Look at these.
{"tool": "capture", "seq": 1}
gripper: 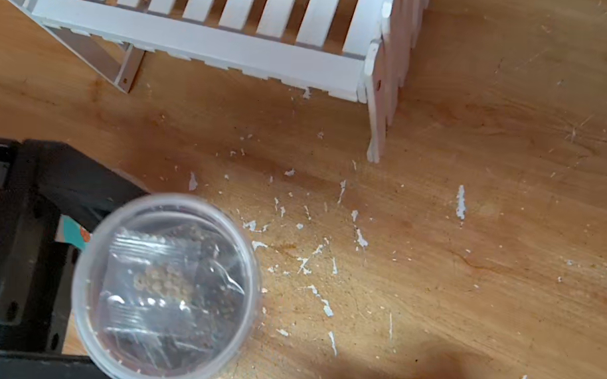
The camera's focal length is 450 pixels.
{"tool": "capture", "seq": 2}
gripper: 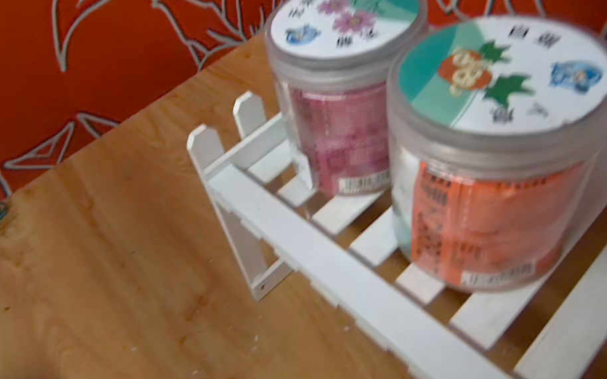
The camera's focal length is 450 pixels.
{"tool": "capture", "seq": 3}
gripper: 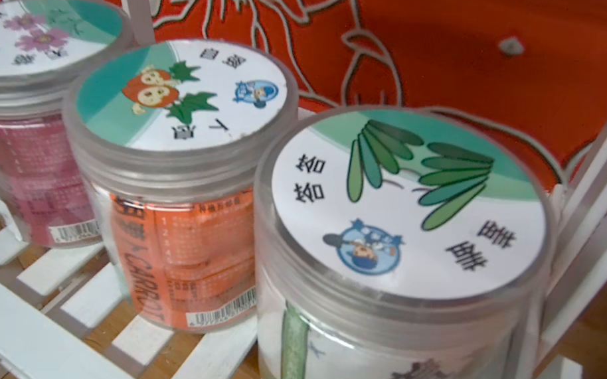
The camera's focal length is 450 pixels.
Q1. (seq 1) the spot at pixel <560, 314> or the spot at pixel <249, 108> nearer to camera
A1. spot at pixel <560, 314>

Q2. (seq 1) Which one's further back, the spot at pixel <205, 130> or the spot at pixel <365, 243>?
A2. spot at pixel <205, 130>

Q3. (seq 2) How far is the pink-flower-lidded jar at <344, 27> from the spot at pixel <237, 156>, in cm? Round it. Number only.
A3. 11

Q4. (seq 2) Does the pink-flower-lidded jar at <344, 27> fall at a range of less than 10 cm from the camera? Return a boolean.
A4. false

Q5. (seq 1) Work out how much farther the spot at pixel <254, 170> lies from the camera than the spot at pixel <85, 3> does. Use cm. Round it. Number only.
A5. 9

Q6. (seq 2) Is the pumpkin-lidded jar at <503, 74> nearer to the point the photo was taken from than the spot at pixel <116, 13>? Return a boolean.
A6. true

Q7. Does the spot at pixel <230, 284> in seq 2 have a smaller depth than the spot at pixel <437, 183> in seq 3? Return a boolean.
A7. false

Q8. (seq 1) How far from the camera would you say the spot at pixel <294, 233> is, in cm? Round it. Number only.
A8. 42

